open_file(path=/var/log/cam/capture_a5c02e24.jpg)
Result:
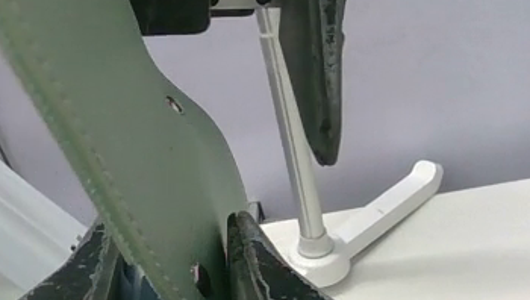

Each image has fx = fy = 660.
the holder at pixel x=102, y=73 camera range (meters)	0.10
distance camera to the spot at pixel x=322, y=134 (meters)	0.19
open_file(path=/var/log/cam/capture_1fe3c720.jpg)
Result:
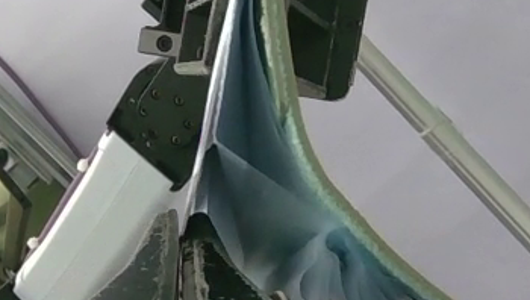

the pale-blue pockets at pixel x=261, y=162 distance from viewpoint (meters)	0.16
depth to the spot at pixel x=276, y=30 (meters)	0.15
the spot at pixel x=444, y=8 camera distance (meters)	0.63
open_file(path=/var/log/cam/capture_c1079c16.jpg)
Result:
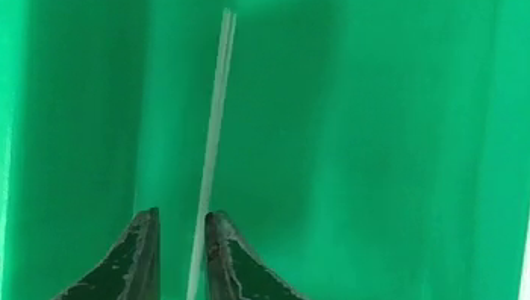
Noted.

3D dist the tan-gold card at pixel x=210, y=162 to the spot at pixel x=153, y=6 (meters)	0.05
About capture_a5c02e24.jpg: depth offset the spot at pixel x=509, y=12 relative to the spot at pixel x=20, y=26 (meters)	0.60
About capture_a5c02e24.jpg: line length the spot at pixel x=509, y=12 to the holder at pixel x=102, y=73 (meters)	0.64
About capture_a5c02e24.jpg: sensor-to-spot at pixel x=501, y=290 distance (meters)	0.61
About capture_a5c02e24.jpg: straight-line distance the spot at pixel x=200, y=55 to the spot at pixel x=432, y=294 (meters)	0.34
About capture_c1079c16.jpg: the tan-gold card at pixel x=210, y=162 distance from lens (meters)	0.22
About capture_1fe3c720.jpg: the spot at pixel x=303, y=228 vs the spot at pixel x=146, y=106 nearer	spot at pixel x=303, y=228
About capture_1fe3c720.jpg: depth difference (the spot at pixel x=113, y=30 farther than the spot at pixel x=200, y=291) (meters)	0.64
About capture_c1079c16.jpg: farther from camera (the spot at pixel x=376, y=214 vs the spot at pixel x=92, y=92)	spot at pixel x=376, y=214
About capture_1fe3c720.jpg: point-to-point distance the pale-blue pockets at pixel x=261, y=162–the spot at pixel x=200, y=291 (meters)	0.07
